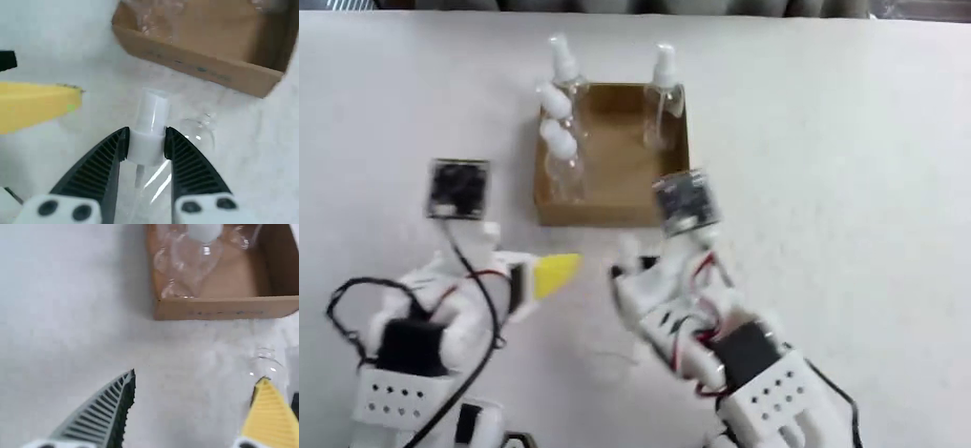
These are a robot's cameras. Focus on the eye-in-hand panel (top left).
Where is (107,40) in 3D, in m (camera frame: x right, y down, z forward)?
(-0.061, -0.093, 0.273)

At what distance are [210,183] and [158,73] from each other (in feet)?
0.57

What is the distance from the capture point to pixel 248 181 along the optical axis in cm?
19.3

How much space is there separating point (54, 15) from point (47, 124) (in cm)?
16.3

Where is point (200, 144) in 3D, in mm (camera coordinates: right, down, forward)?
(46, 32, 211)

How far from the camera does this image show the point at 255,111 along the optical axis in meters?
0.21

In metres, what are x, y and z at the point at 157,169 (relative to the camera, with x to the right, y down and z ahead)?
(0.003, 0.058, 0.212)

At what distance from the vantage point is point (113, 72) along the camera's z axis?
0.842 feet

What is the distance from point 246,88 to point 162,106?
102 mm

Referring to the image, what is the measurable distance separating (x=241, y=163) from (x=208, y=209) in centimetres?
13.9

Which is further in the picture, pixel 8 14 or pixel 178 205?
pixel 8 14

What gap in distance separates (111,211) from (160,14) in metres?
0.24

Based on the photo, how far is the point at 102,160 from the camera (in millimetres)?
102

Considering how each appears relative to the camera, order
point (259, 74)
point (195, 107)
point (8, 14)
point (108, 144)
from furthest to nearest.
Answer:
point (8, 14) > point (195, 107) > point (259, 74) > point (108, 144)

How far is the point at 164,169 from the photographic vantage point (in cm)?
21.1

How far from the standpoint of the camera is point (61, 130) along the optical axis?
0.25 metres

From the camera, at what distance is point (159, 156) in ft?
0.45

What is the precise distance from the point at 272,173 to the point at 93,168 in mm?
166

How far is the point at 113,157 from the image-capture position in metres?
0.11

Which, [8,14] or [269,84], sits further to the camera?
[8,14]

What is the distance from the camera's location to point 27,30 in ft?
1.01

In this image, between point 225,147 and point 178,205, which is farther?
point 225,147

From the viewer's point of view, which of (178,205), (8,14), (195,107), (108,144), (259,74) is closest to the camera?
(178,205)
